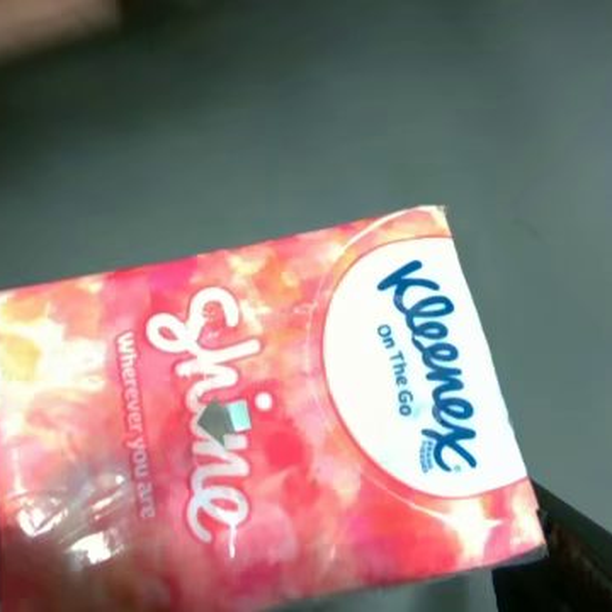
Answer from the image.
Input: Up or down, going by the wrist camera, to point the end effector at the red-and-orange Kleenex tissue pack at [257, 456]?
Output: Up, in its own frame.
